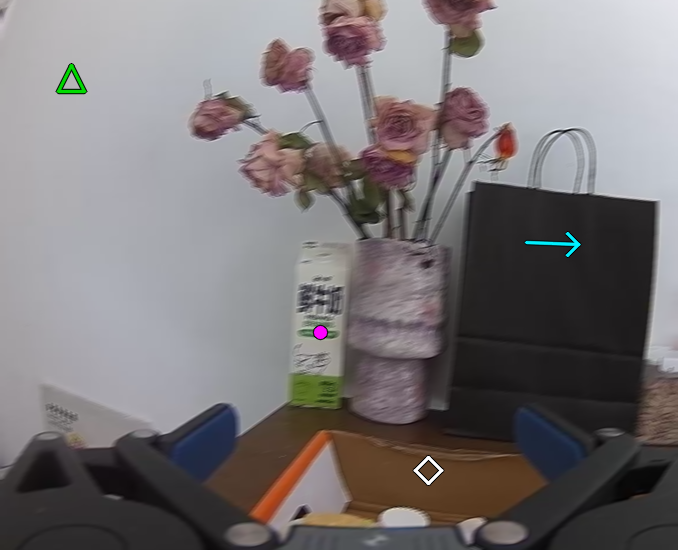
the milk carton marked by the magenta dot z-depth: 0.603m
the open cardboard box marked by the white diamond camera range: 0.323m
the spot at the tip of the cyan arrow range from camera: 0.493m
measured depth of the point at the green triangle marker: 0.908m
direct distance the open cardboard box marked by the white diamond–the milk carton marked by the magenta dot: 0.306m
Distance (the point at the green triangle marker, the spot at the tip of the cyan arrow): 1.195m
